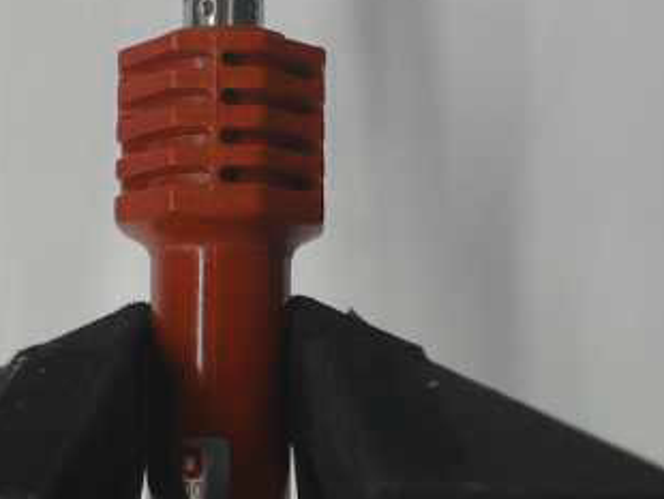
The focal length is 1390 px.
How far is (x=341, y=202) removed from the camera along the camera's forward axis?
22.0 centimetres

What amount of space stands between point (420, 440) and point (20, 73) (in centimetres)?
12.9

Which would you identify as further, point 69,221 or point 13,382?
point 69,221

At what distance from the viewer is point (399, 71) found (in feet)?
0.722

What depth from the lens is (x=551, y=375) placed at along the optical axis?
229mm

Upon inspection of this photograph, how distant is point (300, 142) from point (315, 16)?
0.215 feet

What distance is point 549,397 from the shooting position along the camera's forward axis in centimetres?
23.0

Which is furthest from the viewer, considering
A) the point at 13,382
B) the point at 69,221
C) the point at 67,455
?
the point at 69,221

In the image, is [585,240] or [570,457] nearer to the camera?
[570,457]

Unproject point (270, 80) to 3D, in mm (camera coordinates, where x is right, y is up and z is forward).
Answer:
(-7, 19, 154)

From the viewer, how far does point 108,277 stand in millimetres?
215

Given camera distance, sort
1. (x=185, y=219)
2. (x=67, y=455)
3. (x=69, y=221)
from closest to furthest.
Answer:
(x=67, y=455) < (x=185, y=219) < (x=69, y=221)

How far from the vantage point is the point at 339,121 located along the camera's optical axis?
219 millimetres

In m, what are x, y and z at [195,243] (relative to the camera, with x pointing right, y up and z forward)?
(-0.015, 0.001, 0.152)

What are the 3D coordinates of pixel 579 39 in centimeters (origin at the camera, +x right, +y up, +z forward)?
(3.9, 3.3, 22.5)

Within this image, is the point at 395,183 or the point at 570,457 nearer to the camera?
the point at 570,457

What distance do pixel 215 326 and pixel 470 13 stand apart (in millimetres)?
91

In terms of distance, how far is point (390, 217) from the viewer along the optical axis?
22.2cm

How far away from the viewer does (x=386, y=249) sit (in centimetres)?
22.2

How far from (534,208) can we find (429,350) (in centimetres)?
2.8

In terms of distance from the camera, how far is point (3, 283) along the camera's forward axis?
21.2 cm

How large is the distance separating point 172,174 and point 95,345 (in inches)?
1.13
